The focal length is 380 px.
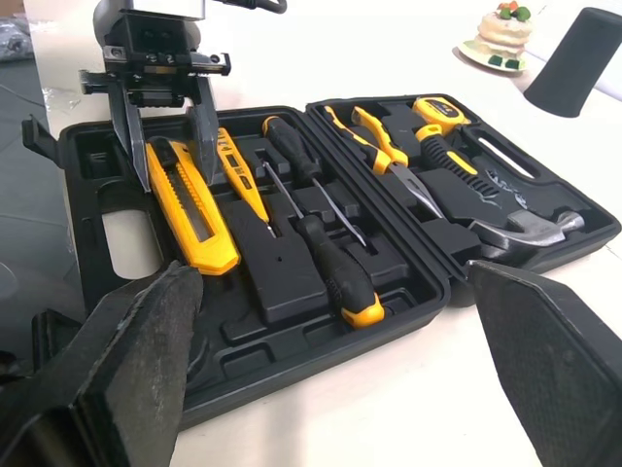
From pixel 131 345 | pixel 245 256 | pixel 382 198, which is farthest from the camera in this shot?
pixel 382 198

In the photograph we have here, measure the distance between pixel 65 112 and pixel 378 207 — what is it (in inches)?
11.35

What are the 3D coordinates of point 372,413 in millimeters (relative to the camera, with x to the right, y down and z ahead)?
(32, 90, 193)

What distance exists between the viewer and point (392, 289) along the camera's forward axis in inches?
9.51

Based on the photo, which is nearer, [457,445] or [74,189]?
[457,445]

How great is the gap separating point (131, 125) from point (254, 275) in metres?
0.121

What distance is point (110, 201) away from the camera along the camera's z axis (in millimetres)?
250

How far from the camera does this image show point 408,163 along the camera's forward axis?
0.340 m

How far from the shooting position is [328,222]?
26.9 cm

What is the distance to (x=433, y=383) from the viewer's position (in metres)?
0.210

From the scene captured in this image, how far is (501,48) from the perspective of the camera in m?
0.597

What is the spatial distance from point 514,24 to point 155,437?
718 mm

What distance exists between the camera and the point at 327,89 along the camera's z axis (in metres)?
0.456

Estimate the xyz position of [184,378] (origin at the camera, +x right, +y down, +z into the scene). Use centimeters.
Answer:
(-2.8, 3.2, 8.5)

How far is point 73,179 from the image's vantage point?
0.778ft

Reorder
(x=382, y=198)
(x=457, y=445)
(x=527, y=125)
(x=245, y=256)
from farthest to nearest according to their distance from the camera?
1. (x=527, y=125)
2. (x=382, y=198)
3. (x=245, y=256)
4. (x=457, y=445)

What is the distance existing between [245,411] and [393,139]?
26.3 cm

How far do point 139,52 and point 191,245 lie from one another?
12.5 centimetres

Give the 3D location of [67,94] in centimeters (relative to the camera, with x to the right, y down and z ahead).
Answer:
(-23.1, -13.4, 35.6)

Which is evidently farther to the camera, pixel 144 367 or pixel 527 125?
pixel 527 125

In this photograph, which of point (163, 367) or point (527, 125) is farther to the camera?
point (527, 125)

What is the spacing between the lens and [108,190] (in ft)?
0.801

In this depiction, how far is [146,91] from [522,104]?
50.9 cm
